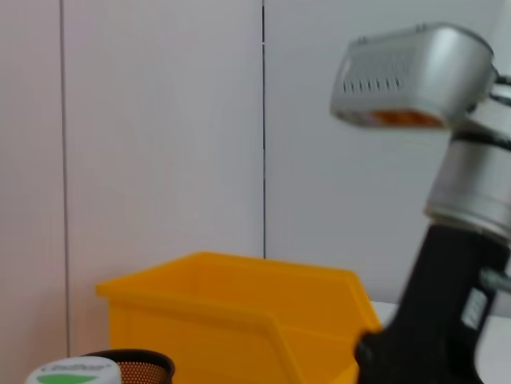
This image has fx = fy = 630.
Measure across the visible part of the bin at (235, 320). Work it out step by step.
True size ≈ 23.3 cm
Edges: (110, 319), (377, 319)
Size in the image = 377 - 110 = 267 px
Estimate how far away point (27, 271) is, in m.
0.557
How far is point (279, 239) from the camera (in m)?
0.972
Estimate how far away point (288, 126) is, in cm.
96.2
